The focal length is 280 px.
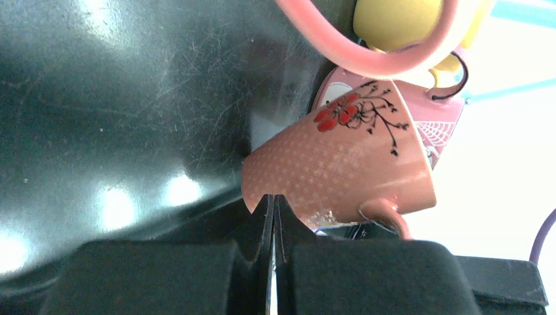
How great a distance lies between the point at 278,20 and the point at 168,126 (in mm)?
92

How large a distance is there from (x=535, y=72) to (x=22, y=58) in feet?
1.48

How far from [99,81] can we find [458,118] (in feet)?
0.77

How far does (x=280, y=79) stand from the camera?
0.20 meters

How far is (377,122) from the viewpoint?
133mm

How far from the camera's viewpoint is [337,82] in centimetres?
25.5

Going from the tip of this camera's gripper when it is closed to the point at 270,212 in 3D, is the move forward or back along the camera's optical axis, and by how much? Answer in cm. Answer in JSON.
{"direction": "back", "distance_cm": 3.6}

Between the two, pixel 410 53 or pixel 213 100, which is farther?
pixel 213 100

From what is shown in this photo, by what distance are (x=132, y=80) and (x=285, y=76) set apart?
119 mm

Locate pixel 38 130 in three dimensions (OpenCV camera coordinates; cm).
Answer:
(-7.2, -0.9, 8.3)

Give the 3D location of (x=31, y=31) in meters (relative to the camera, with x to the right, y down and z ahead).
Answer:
(-0.064, -0.033, 0.073)

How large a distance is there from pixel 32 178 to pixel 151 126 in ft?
0.14

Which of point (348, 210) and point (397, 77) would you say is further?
point (348, 210)

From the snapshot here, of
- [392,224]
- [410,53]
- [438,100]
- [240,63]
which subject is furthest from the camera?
[438,100]

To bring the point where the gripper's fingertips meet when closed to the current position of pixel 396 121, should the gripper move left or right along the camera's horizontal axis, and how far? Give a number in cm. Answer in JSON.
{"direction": "right", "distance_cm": 5.6}

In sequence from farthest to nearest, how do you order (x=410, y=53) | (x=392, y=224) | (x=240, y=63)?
(x=240, y=63) > (x=392, y=224) > (x=410, y=53)

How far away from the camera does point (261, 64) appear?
6.63 inches

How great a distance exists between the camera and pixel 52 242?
102 millimetres

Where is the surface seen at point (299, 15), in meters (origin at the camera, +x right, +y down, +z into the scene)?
(0.006, -0.045, 0.087)

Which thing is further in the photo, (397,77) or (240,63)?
(240,63)

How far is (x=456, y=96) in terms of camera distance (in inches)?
8.64

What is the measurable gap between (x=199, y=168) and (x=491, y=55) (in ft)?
1.23

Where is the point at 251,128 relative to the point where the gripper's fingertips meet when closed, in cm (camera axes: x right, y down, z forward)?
(-1.7, -4.0, 4.2)

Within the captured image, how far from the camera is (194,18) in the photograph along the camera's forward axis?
11.4 cm

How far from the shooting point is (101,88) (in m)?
0.09

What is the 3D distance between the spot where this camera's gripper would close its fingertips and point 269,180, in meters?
0.01

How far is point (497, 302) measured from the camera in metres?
0.14
